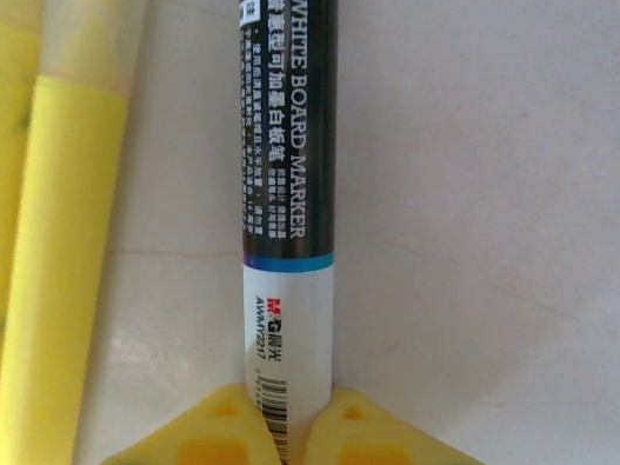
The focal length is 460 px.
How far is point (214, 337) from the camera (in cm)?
9.4
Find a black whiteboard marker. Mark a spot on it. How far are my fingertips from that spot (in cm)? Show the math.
Where the fingertips would meet: pixel (294, 416), depth ≈ 9.4 cm
Black whiteboard marker: pixel (288, 145), depth ≈ 7.1 cm
Forward = object depth - fingertip depth = 7.1 - 9.4 = -2.3 cm
Right of the fingertips ≈ -0.1 cm
Down from the fingertips ≈ -5.0 cm
Straight-line distance = sqrt(forward^2 + right^2 + down^2) = sqrt((-2.3)^2 + (-0.1)^2 + (-5.0)^2) = 5.5 cm
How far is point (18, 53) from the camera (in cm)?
7.5
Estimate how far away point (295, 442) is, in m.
0.071
